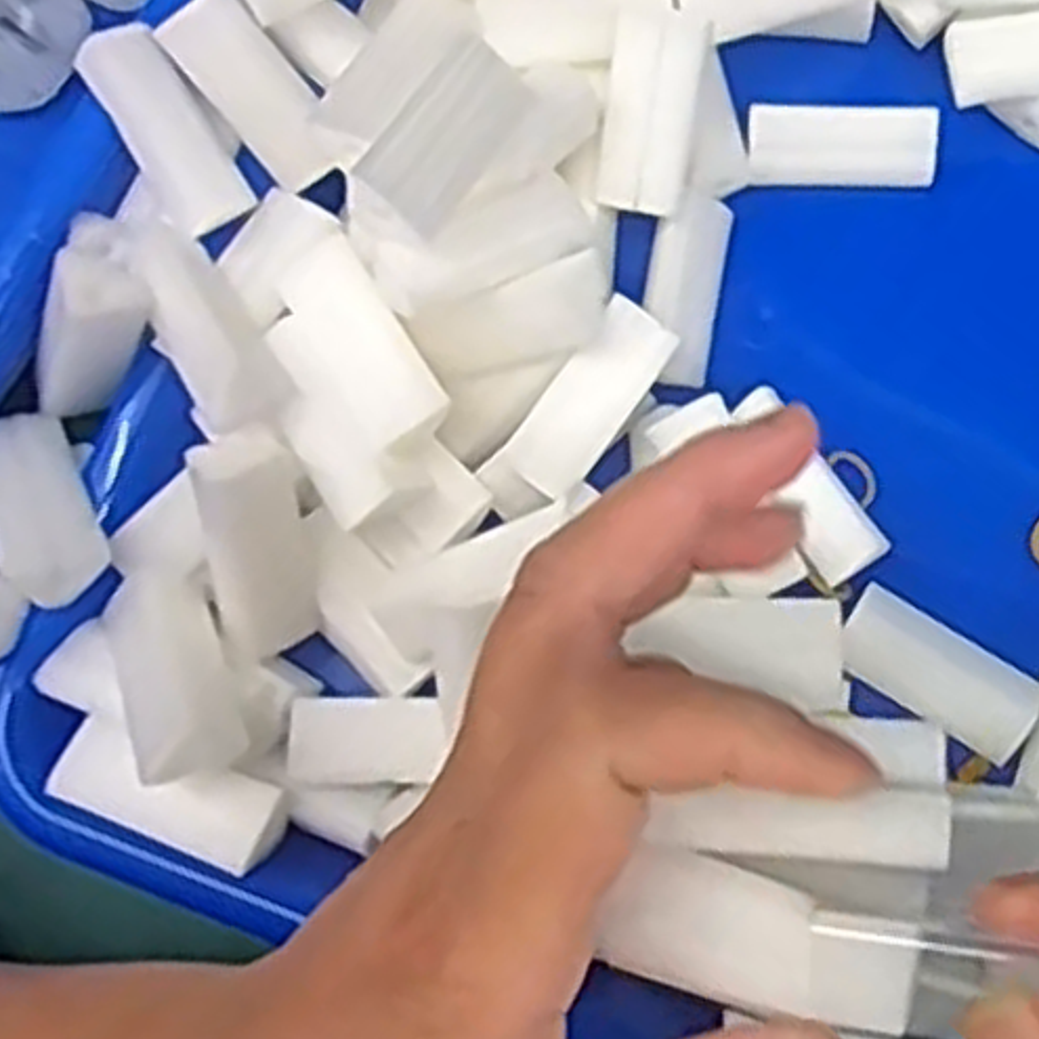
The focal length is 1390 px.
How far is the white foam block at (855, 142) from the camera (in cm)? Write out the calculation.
Endpoints: (748, 147), (938, 148)
Physical size ~ 4.6 cm
Size in the image = sqrt((938 - 748)**2 + (148 - 147)**2) = 190 px
Distance = focal length * physical size / size in the image = 1390 * 4.6 / 190 = 33.7 cm
